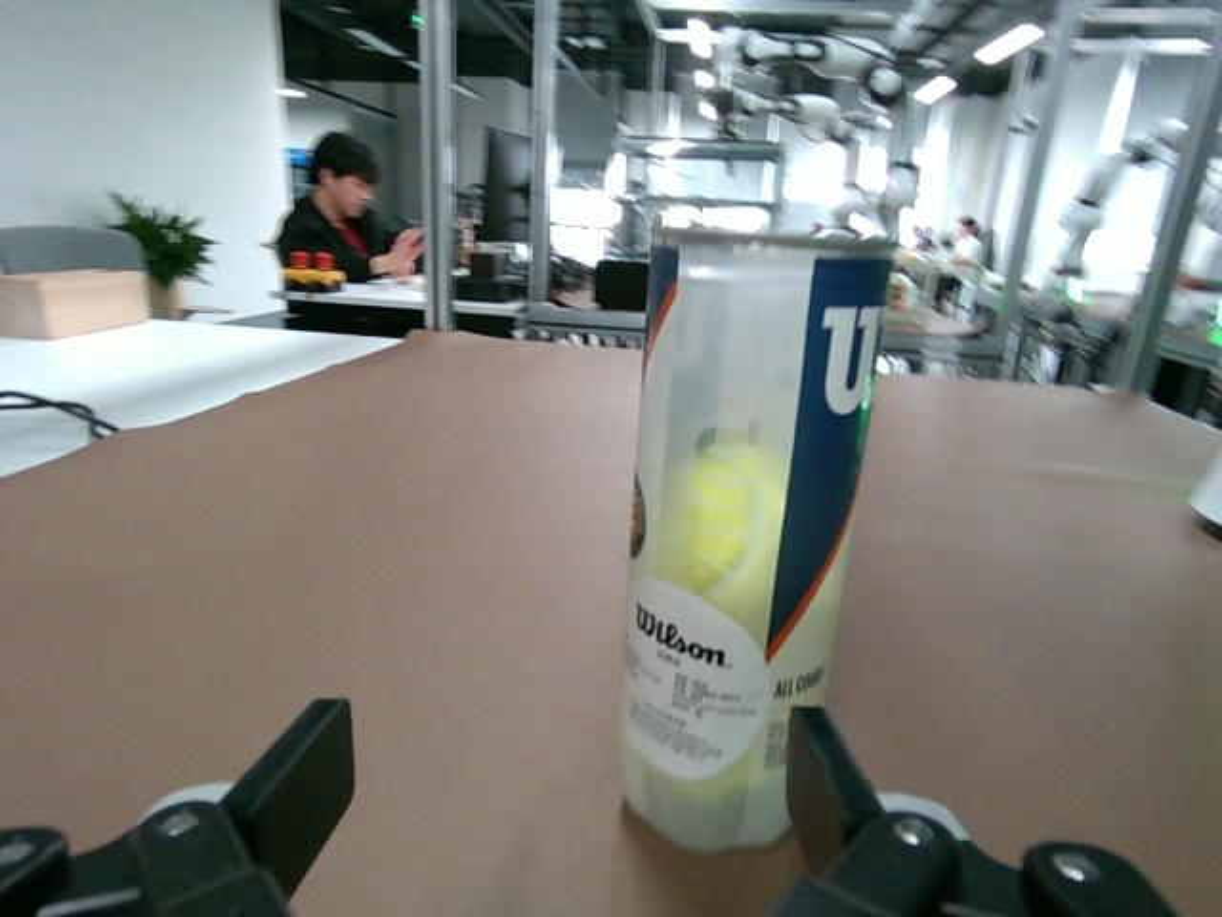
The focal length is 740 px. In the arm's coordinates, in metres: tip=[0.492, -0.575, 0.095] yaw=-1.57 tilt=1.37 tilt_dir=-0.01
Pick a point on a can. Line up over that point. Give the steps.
Can: pixel (760, 342)
Where the gripper would land: below the picture
Offset right in the picture ≈ 0.046 m
Offset up in the picture ≈ 0.062 m
Picture right, in the arm's axes = (cos(yaw), sin(yaw)) = (cos(-1.57), sin(-1.57)) = (0.001, -1.000)
Picture up, in the arm's axes = (-sin(yaw), cos(yaw)) = (1.000, 0.001)
Move = offset right * picture right + offset up * picture up = 0.046 * (0.001, -1.000) + 0.062 * (1.000, 0.001) = (0.062, -0.046) m
Goal = tip + move = (0.492, -0.575) + (0.062, -0.046) = (0.554, -0.621) m
Distance to move = sqrt(0.062^2 + (-0.046)^2) = 0.077 m
Lined up before the move (within 0.02 m)? 0.077 >= 0.02, so no
